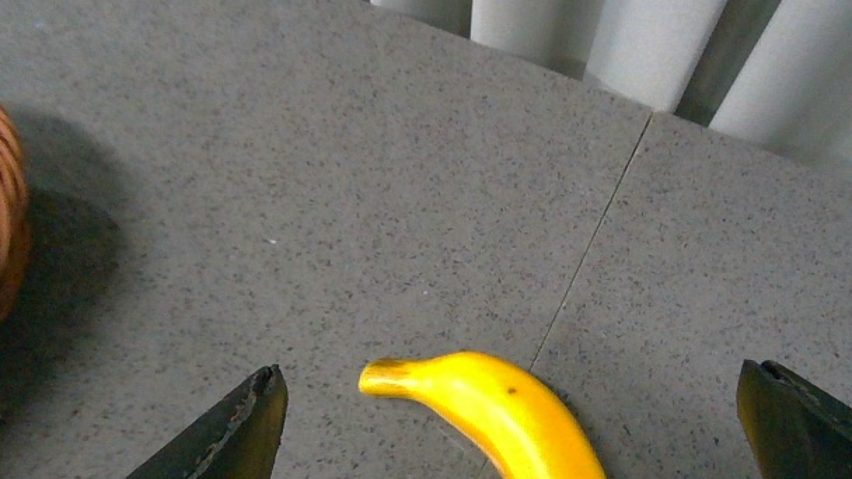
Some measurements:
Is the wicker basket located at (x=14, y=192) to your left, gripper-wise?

Yes.

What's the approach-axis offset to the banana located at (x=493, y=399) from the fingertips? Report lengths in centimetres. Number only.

9.1

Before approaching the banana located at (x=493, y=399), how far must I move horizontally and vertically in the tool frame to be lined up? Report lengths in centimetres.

right 1.0; down 9.7

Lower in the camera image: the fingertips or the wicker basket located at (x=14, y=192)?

The fingertips.

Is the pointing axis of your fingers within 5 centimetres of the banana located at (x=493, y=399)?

No.

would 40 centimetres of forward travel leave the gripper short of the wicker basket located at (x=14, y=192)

No.

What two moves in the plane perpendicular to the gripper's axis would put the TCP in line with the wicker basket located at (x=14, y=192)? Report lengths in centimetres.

left 20.2; down 3.1

